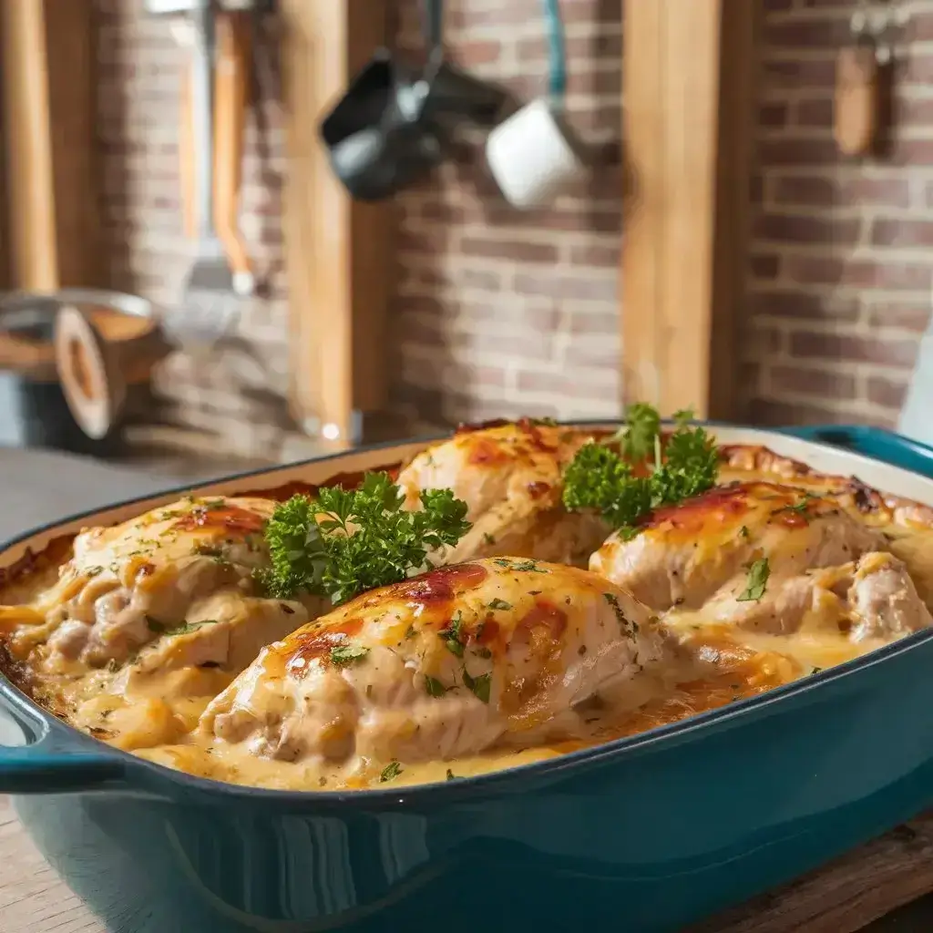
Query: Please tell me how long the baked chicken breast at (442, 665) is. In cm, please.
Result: roughly 13.9 cm
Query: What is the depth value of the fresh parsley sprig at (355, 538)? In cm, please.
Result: roughly 69.8 cm
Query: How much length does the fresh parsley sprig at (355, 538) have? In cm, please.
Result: roughly 7.4 cm
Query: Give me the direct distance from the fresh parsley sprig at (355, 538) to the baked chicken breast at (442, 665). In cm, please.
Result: roughly 9.5 cm
